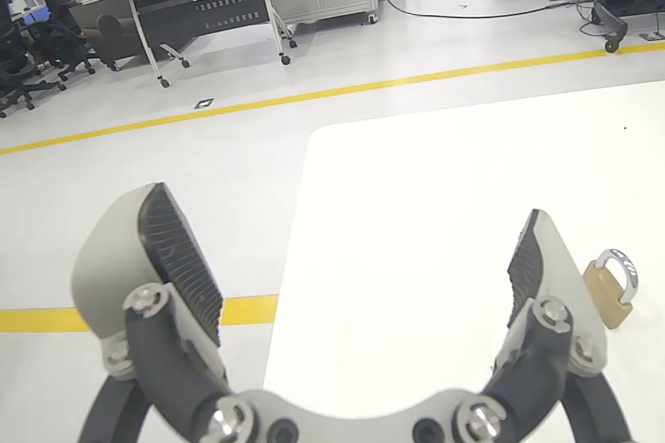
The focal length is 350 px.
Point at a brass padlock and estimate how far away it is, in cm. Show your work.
Position in the image: (613, 301)
Edges: (600, 255), (628, 314)
Apparent size = sqrt((628 - 600)**2 + (314 - 255)**2) = 65 px
Physical size ~ 4.7 cm
Distance from the camera = focal length * physical size / apparent size = 350 * 4.7 / 65 = 25.3 cm
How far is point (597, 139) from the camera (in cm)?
41.3
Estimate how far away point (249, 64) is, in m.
2.798
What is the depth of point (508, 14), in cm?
266.2
